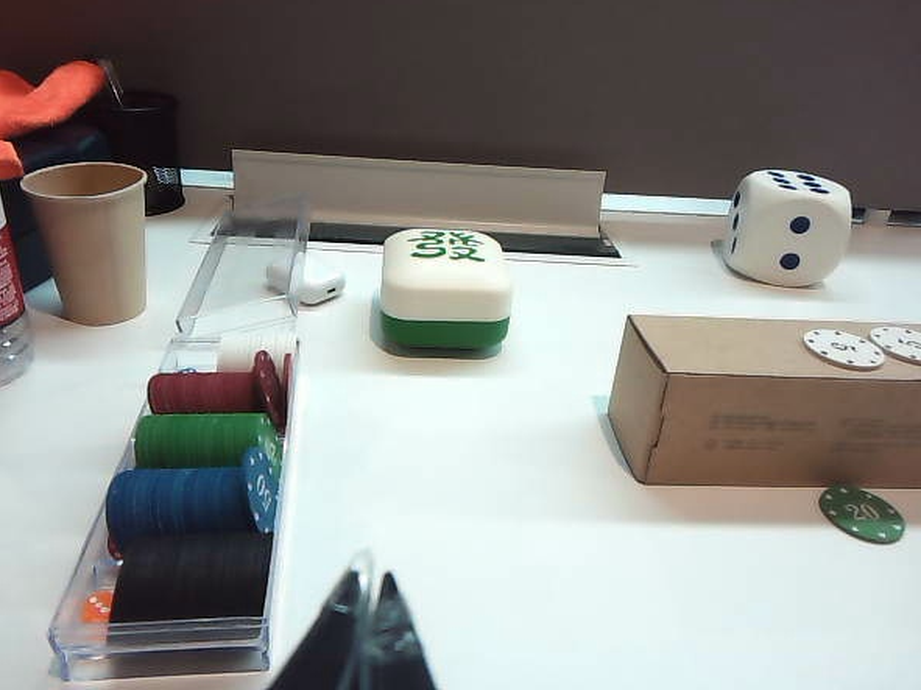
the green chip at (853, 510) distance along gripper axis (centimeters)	20.3
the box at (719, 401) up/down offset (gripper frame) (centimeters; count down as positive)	12.4
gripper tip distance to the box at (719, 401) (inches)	11.5
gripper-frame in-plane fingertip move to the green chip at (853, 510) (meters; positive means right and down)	[0.217, 0.178]
